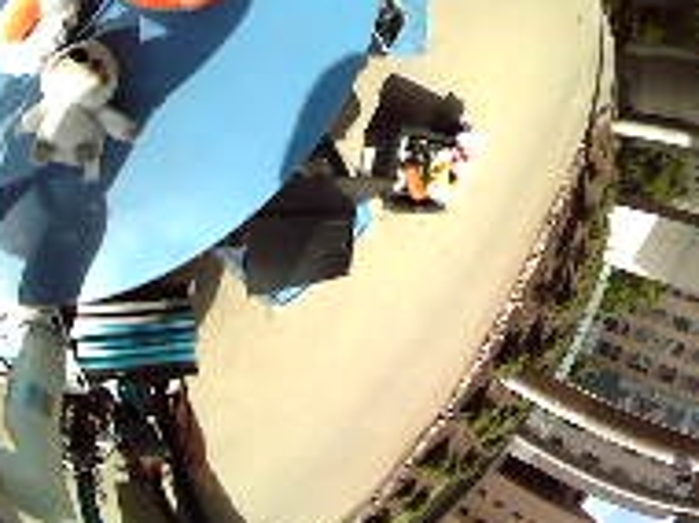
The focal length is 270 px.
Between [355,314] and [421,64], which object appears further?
[355,314]

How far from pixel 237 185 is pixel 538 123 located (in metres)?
3.445

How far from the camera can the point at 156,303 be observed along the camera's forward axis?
42.0cm

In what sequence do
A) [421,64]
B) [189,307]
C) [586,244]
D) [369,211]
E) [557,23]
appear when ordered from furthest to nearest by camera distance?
[586,244], [557,23], [421,64], [369,211], [189,307]

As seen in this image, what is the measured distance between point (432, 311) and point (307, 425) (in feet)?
4.541

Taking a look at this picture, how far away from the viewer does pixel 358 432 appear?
8.690 feet

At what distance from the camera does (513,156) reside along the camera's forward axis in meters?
2.329

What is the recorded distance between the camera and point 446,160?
4.116 feet

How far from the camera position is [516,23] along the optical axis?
1610 millimetres

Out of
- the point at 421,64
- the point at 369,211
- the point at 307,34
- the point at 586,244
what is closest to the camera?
the point at 307,34

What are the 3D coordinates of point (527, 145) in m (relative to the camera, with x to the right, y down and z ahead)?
(1.961, -1.164, 2.482)

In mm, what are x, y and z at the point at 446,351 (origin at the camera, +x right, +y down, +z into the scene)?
(1060, 1047, 3051)

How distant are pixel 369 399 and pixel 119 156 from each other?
8.550 ft

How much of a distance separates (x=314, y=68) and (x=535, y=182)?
3583 mm

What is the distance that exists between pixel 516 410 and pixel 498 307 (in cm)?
322.6

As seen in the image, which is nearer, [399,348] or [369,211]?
[369,211]

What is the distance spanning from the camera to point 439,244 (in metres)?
2.078

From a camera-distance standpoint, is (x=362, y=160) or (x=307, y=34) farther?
(x=362, y=160)

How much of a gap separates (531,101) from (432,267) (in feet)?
6.873

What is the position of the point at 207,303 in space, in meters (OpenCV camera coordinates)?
(-0.629, 0.212, 1.206)

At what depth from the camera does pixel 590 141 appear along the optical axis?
395.2 centimetres

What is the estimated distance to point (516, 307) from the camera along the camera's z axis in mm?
3935

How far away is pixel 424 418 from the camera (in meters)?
3.652
